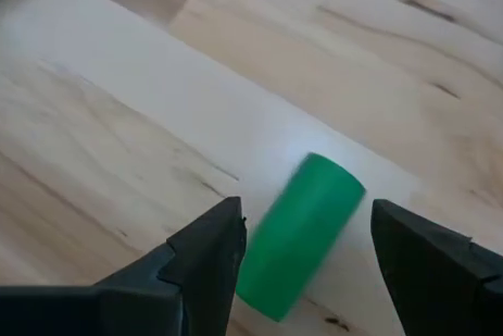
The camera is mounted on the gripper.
How far sideways, vertically and forward or back is the green cylinder at [297, 234] from the tool tip?
Left 0.3 cm, then down 1.9 cm, then forward 1.6 cm
